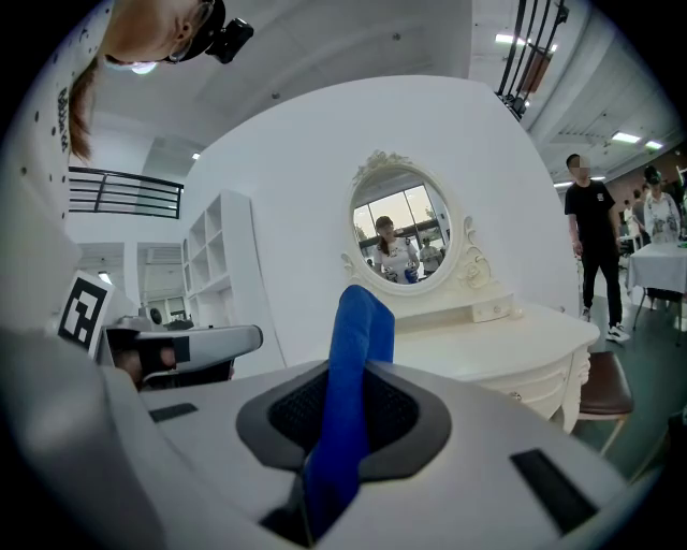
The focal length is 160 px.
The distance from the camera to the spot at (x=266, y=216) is 105.3 cm.
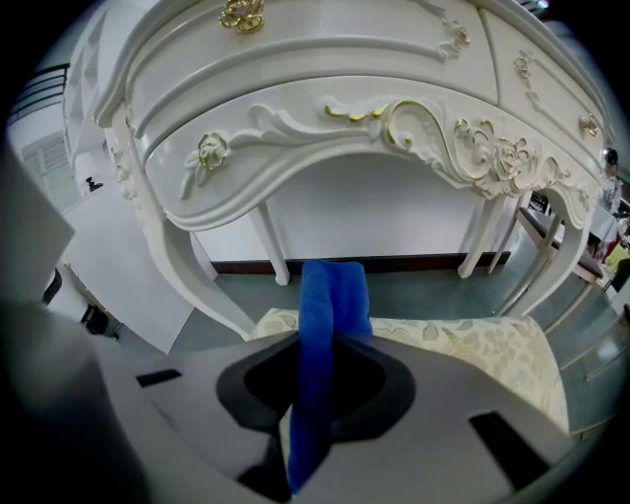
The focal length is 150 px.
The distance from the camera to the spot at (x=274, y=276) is 80.3 cm.
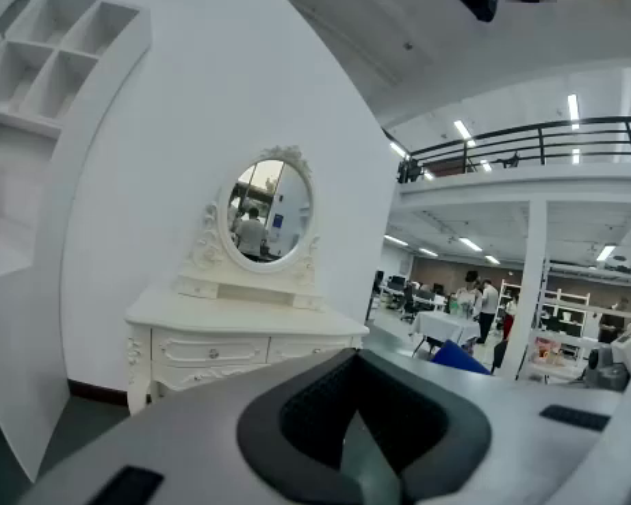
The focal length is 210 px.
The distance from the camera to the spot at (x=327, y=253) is 131.3 cm.
